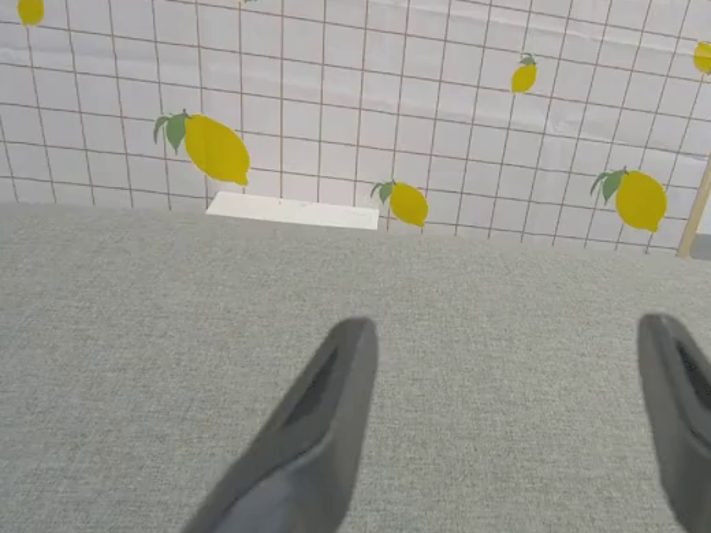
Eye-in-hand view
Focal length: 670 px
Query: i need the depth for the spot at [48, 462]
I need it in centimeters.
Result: ~25.3 centimeters
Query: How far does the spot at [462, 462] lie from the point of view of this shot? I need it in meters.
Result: ~0.251 meters
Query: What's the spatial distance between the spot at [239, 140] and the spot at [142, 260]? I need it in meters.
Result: ~0.564 meters
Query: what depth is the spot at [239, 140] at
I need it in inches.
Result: ~36.2 inches
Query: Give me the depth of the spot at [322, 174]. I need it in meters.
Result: ~0.936 meters
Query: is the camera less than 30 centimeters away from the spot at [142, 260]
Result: no
